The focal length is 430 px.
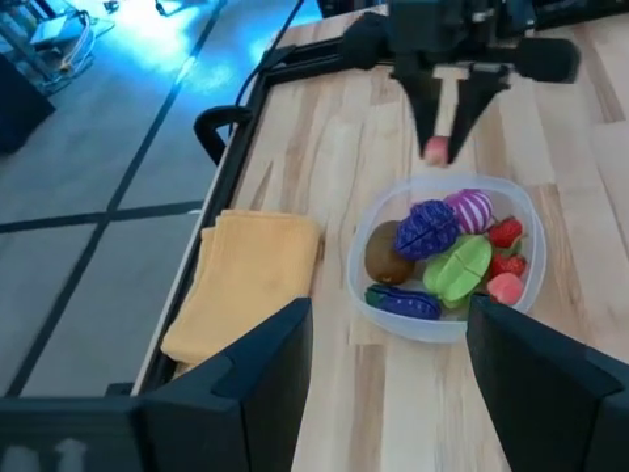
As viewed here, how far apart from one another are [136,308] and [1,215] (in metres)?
1.440

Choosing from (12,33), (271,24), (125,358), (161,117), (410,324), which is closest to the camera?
(410,324)

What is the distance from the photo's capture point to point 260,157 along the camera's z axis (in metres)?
0.633

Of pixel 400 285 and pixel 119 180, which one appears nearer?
pixel 400 285

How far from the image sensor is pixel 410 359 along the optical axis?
376 millimetres

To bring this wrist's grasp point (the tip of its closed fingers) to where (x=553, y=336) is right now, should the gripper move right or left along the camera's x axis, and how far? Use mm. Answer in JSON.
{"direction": "right", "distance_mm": 26}

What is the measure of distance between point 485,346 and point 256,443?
5.3 cm

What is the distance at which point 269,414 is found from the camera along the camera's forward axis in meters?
0.070

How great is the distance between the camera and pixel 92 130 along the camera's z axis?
285.1 cm

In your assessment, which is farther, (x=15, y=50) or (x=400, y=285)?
(x=15, y=50)

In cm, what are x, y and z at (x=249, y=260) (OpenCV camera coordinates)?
(-7.1, 2.7, 47.7)

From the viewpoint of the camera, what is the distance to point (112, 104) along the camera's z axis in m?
3.013

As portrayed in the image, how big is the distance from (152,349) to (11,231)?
2438 millimetres

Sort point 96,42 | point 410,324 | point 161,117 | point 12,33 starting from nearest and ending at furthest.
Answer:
point 410,324
point 161,117
point 12,33
point 96,42

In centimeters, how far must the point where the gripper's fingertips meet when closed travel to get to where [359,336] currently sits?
31.1

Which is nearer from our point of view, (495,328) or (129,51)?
(495,328)

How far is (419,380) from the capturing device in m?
0.363

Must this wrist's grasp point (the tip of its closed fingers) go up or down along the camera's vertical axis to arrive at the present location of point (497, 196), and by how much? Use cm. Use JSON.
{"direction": "up", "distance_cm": 5.9}

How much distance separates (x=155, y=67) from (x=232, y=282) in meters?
3.166

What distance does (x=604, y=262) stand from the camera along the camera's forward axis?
0.365m

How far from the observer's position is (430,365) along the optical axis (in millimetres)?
368

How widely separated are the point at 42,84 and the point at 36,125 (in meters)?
0.563

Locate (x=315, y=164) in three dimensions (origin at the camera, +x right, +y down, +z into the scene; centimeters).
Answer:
(0.2, -9.7, 58.2)

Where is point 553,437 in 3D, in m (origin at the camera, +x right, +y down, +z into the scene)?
(0.038, 0.032, 0.064)

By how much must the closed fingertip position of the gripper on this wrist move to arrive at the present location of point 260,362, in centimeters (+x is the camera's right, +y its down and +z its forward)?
(-2.8, 0.1, -3.8)

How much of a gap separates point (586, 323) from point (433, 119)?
0.717 feet

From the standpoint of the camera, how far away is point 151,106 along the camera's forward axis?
2.791 m
